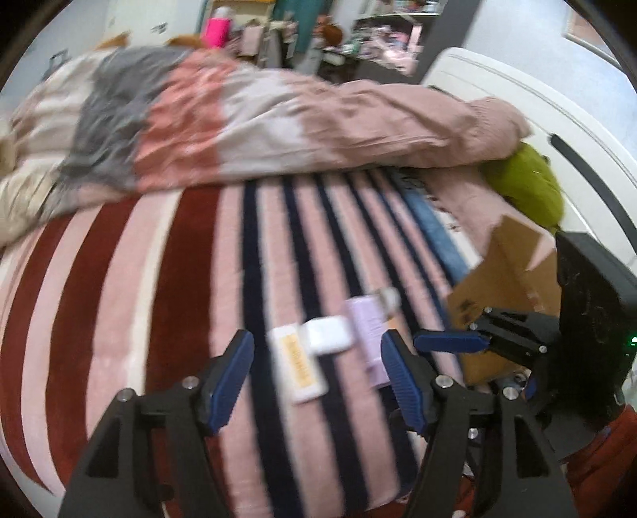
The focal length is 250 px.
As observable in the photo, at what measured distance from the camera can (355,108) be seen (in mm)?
422

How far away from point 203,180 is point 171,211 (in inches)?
3.18

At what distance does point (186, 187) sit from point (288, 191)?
184mm

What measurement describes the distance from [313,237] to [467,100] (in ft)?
3.73

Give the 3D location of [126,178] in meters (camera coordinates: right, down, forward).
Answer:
(-0.319, -0.153, 0.295)

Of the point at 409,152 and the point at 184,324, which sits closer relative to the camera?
the point at 184,324

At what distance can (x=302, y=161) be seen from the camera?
0.41m

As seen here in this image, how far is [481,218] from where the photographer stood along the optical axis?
476 mm

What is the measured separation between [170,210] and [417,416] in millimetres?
390

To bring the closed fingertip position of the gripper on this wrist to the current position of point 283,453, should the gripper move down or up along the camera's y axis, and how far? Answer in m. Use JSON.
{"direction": "down", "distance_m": 0.135}

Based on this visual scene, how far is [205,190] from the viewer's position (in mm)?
369

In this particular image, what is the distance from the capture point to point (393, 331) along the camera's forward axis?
11.2 centimetres

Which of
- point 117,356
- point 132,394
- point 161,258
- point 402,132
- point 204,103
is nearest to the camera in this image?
point 132,394

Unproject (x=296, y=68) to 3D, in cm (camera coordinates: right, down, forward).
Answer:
(-22.4, -214.2, 193.5)

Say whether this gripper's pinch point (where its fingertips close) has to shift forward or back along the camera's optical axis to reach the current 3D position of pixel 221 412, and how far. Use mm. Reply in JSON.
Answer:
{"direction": "back", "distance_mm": 60}

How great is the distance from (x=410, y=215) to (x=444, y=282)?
174mm

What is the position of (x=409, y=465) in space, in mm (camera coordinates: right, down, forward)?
(102, 217, 191)

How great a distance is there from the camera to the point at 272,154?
0.39 m

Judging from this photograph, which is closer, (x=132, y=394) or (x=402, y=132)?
(x=132, y=394)

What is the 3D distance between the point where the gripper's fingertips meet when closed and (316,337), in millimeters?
129

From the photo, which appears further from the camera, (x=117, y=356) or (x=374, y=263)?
(x=374, y=263)

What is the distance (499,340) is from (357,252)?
259mm

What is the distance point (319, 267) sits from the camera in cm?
33.1

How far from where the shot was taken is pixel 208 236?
1.022ft

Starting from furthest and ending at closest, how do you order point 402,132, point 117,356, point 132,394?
point 402,132 → point 117,356 → point 132,394

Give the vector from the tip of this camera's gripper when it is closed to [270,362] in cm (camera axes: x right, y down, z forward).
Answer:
(-4.7, 6.0, 10.4)

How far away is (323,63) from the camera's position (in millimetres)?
1591
